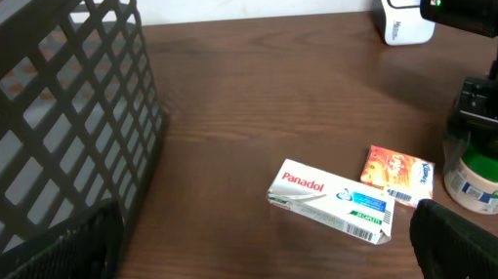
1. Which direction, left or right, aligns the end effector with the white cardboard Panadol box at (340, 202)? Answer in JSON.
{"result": "right"}
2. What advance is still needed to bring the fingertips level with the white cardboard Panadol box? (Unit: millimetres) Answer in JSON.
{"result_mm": 181}
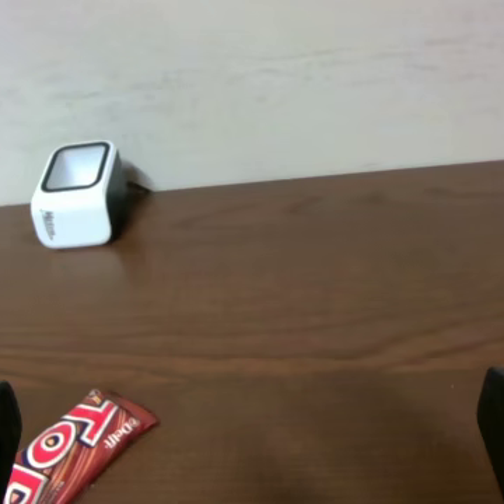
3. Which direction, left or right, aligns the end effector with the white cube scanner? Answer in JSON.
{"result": "left"}
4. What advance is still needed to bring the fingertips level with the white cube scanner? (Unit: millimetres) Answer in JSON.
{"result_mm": 378}
